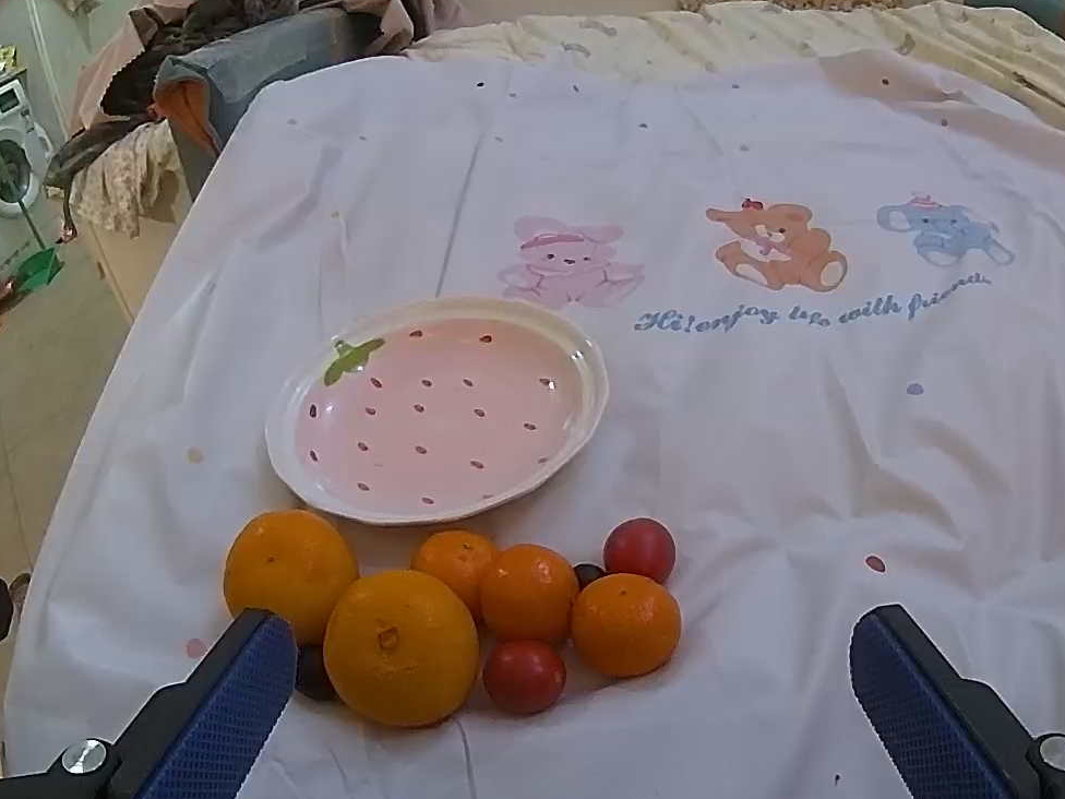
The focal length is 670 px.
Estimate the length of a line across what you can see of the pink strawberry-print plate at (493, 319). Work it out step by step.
Physical size: about 19.5 cm
Opposite edges: (271, 459), (604, 364)
Size in the image = sqrt((604 - 271)^2 + (459 - 364)^2) = 346 px
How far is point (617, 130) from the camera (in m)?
0.710
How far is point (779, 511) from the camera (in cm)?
31.5
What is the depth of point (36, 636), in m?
0.258
